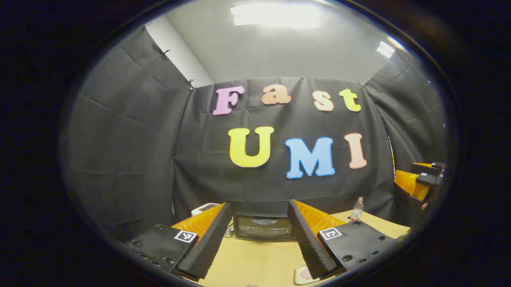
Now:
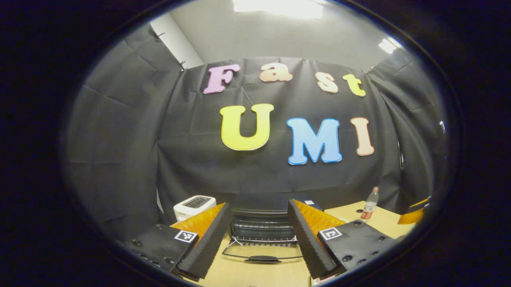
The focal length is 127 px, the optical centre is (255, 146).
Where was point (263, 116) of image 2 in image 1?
[265, 138]
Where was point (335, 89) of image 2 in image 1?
[331, 107]
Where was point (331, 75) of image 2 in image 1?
[328, 92]
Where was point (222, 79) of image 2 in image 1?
[229, 102]
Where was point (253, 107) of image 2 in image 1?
[256, 130]
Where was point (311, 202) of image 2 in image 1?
hidden
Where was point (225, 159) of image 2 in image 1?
[232, 173]
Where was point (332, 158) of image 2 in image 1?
[325, 172]
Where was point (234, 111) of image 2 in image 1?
[240, 133]
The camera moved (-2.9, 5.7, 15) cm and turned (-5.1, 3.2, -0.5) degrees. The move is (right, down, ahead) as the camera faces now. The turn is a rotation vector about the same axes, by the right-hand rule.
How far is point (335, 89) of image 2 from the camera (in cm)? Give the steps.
Same point in image 1: (331, 107)
Lens distortion: too large to triangulate
Depth by eye ≈ 80.1 cm
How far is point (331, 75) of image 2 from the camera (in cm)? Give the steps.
Same point in image 1: (328, 92)
Lens distortion: too large to triangulate
Depth by eye ≈ 83.7 cm
